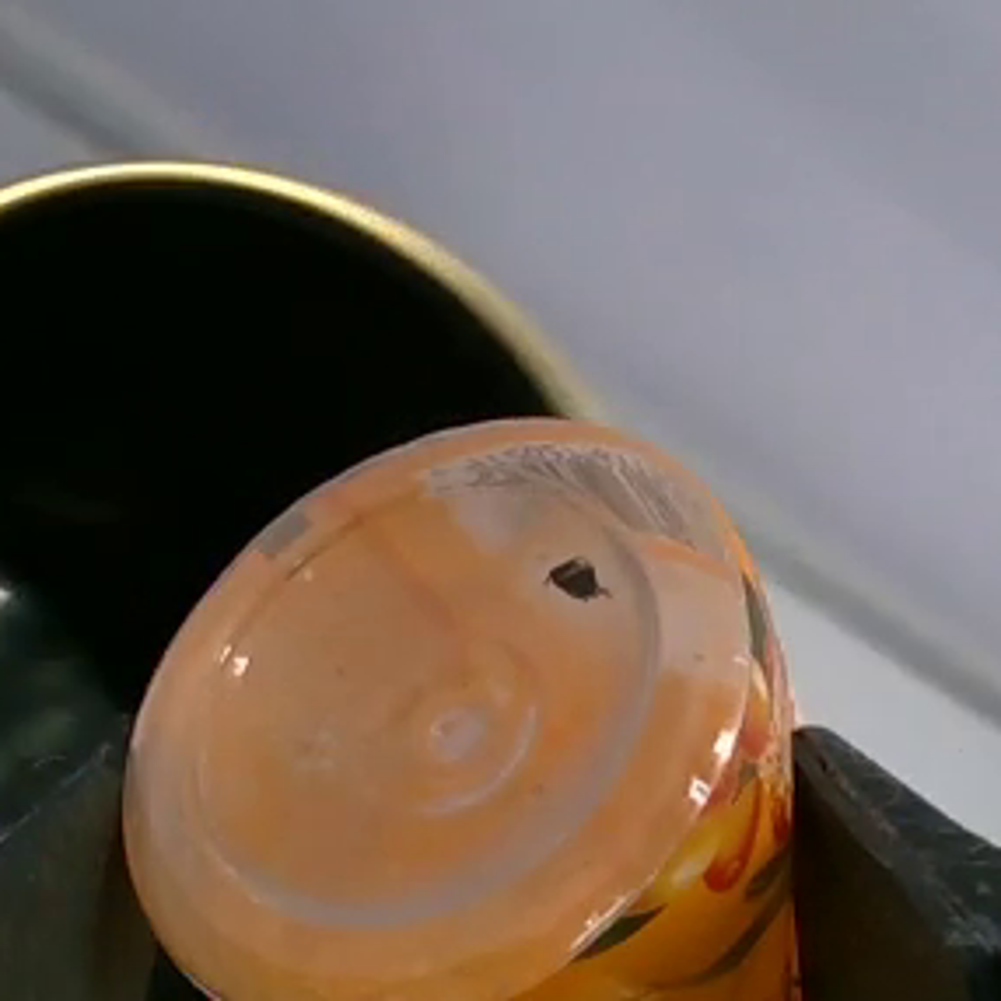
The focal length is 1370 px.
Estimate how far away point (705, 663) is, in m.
0.116
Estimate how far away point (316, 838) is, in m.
0.119
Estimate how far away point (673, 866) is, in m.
0.108
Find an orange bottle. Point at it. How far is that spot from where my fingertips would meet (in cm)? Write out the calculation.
Where the fingertips would meet: pixel (470, 750), depth ≈ 14.9 cm
Orange bottle: pixel (456, 782), depth ≈ 11.8 cm
Ahead = object depth − fingertip depth = 11.8 − 14.9 = -3.1 cm
Right of the fingertips ≈ 0.0 cm
Down from the fingertips ≈ -0.1 cm
Straight-line distance = √(ahead² + right² + down²) = √((-3.1)² + 0.0² + (-0.1)²) = 3.1 cm
